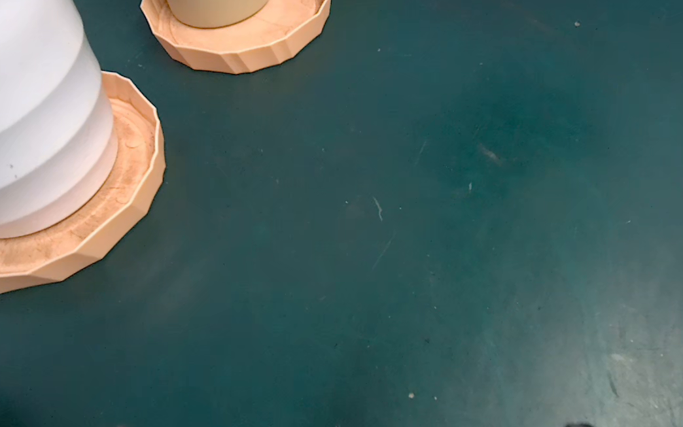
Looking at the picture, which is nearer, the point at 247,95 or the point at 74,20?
the point at 74,20

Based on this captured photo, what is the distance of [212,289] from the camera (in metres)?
0.228

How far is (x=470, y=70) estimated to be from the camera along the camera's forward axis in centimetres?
29.3

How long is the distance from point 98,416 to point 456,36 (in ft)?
0.982

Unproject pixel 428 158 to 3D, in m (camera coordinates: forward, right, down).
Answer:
(0.259, 0.052, -0.031)

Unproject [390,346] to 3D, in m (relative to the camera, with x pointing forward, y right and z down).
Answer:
(0.210, 0.023, 0.057)

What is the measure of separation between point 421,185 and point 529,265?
0.225ft

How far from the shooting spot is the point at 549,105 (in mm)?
274

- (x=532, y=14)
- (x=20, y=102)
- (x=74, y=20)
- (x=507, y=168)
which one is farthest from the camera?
(x=532, y=14)

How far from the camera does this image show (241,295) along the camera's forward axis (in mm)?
226

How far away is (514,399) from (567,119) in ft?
0.532

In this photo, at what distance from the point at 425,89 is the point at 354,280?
134mm

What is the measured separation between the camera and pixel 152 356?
214mm

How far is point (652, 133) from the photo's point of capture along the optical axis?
25.8 centimetres

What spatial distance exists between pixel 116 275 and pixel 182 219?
4.1 centimetres

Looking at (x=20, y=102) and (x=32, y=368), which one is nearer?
(x=20, y=102)

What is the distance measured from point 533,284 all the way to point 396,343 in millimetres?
74

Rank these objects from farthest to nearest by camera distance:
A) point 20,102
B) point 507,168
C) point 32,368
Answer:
1. point 507,168
2. point 32,368
3. point 20,102

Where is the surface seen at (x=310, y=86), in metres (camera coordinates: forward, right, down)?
(0.294, -0.021, -0.081)

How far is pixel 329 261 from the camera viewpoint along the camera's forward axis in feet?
0.760

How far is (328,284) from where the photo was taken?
0.225 meters

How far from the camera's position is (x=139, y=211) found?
0.241 meters

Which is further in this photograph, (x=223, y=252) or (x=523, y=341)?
(x=223, y=252)
